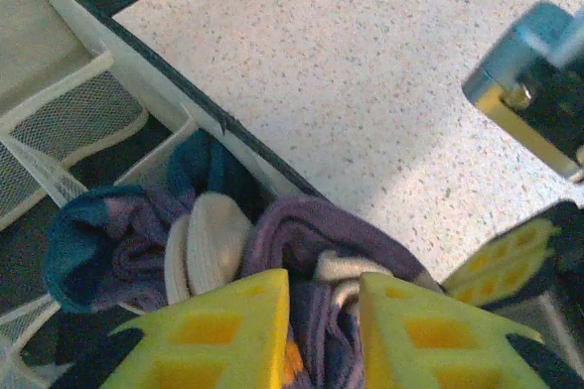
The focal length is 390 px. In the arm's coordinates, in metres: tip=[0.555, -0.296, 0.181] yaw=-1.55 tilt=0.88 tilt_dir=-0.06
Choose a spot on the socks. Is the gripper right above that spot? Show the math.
Socks: pixel (299, 241)
Going straight down, the gripper lands at: (310, 299)
Gap right in the picture ≈ -0.005 m
Gap up in the picture ≈ 0.022 m
Picture right, in the arm's axes = (cos(yaw), sin(yaw)) = (cos(-1.55), sin(-1.55)) = (0.021, -1.000)
Picture up, in the arm's axes = (-sin(yaw), cos(yaw)) = (1.000, 0.021)
Move = gap right × picture right + gap up × picture up = -0.005 × (0.021, -1.000) + 0.022 × (1.000, 0.021) = (0.022, 0.005) m
New position = tip + move = (0.555, -0.296) + (0.022, 0.005) = (0.577, -0.291) m
Distance to move = √(0.022² + 0.005²) = 0.023 m
Lined up (within 0.02 m)? 0.023 ≥ 0.02, so no
